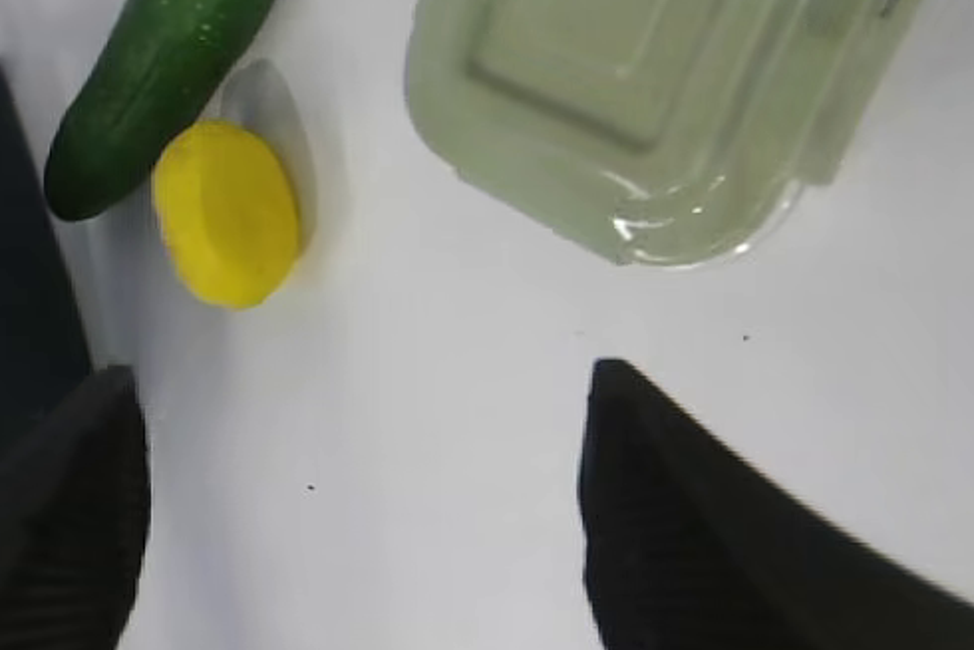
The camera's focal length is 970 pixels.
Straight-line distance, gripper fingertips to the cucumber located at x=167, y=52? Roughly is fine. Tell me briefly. 0.25 m away.
